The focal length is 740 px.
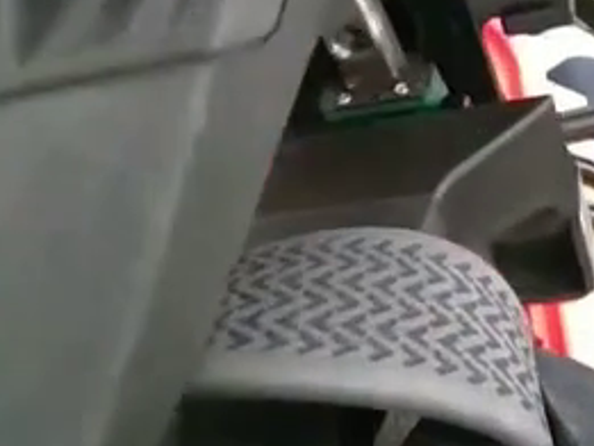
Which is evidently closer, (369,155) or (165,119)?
(165,119)

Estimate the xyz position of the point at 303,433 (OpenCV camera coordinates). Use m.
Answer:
(0.001, 0.021, 0.075)

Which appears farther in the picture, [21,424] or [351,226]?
[351,226]

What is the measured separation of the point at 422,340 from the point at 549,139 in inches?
1.78

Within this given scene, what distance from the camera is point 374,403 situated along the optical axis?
0.070 m

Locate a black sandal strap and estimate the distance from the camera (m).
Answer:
(378,317), 0.079 m

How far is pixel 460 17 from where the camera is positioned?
119 millimetres

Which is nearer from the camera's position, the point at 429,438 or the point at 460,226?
the point at 429,438

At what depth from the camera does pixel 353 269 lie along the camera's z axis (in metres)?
0.085

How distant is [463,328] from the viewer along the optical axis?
0.080 meters

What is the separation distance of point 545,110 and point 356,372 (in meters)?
0.054

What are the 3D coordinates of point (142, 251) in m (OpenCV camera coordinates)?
(-0.011, 0.002, 0.056)

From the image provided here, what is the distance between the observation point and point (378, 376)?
0.071 meters

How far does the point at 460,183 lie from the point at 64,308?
0.056 metres

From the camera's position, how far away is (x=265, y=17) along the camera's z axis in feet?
0.202

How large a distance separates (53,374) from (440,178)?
56 millimetres

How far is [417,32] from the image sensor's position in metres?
0.121

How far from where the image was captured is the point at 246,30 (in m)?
0.060
